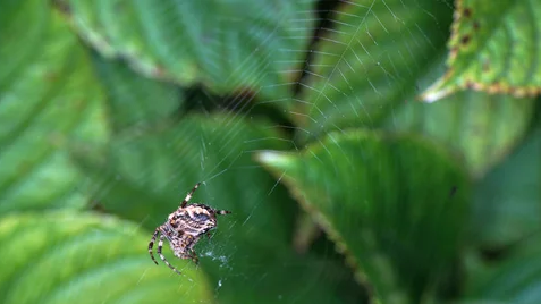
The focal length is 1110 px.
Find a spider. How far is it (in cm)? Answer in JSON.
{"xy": [185, 229], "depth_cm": 32.5}
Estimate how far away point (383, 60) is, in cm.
32.6
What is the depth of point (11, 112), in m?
0.342
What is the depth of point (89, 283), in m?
0.322
